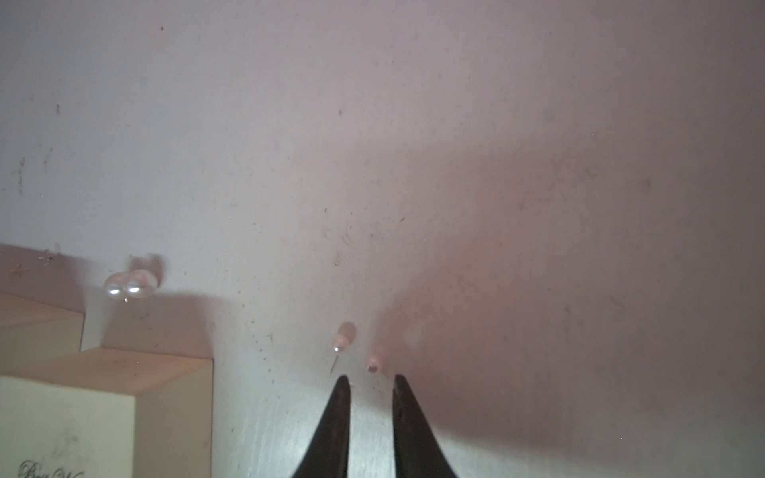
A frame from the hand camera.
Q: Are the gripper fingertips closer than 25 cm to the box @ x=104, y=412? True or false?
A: true
